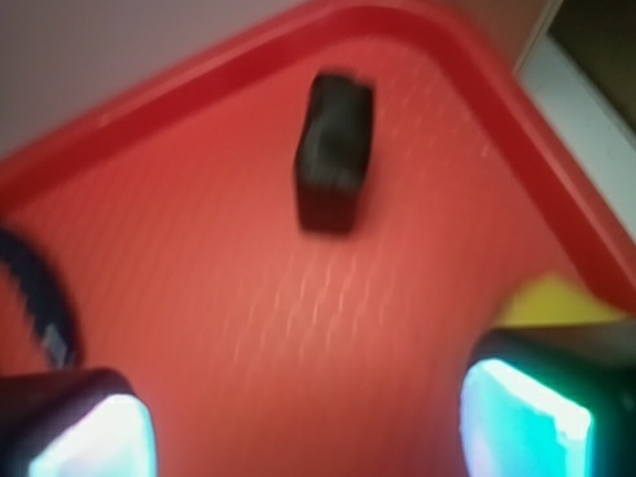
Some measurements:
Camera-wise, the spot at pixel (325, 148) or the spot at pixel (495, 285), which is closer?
The spot at pixel (325, 148)
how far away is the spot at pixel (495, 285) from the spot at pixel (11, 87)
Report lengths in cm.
Approximately 21.8 cm
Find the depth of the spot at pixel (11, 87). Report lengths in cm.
Approximately 17.3 cm
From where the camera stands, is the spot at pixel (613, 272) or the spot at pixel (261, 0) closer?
The spot at pixel (613, 272)
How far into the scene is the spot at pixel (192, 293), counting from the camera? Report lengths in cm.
Approximately 17.7 cm
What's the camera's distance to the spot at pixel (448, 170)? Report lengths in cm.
Approximately 18.3 cm
